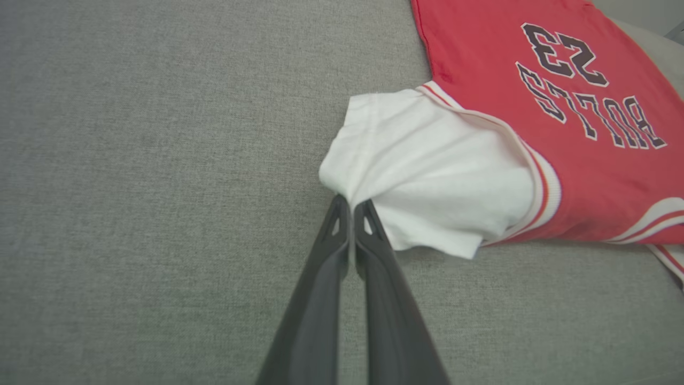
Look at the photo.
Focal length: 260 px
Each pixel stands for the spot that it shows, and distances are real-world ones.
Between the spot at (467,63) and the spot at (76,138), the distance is 27 cm.
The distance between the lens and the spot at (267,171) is 15 cm.
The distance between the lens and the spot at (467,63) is 21 cm.
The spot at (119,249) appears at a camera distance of 13 cm.
